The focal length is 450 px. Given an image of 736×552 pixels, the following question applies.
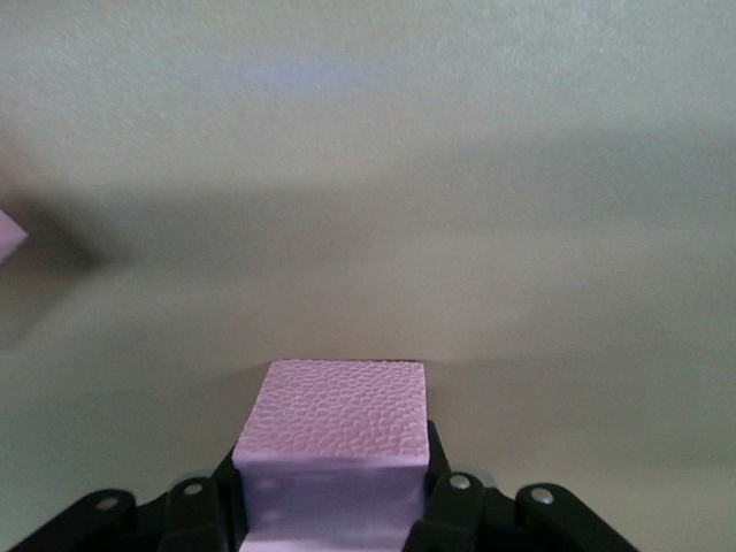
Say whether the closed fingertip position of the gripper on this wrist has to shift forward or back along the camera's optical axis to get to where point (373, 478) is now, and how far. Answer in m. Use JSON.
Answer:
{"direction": "back", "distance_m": 0.047}

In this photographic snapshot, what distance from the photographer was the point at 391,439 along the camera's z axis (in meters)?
0.125

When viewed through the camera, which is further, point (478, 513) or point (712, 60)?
point (712, 60)

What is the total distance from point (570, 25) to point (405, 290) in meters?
0.102

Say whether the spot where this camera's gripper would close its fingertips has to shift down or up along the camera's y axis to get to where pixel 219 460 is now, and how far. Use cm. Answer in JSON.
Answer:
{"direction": "down", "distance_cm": 2.0}

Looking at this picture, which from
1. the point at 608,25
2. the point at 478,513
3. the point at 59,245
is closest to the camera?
the point at 478,513

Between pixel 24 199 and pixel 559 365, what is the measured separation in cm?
20.8

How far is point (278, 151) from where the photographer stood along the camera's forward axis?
150mm

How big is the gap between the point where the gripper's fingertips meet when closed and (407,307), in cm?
5.5

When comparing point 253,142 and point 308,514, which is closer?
point 308,514

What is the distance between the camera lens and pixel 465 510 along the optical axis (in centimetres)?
10.1

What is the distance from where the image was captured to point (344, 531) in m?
0.122

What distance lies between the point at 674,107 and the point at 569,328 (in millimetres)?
84

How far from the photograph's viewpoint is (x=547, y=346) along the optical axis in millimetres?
176

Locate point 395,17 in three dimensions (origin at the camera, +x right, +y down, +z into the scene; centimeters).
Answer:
(0.7, -8.1, 13.7)

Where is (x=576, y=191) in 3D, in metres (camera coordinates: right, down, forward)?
(0.072, -0.030, 0.155)

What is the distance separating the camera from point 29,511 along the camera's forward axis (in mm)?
201

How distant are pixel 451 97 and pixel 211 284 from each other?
108 mm

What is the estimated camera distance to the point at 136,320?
170 mm

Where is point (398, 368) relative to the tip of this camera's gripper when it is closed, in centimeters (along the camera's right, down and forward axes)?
(2.1, -2.6, 0.2)

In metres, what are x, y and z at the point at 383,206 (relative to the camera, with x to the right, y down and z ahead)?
(0.004, -0.025, 0.156)

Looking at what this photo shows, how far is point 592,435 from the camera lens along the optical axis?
190 millimetres

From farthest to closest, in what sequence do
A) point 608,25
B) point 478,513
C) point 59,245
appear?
point 59,245 > point 608,25 > point 478,513

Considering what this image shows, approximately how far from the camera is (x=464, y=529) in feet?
0.293

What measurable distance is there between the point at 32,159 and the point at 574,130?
184mm

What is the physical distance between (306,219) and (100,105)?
0.076 m
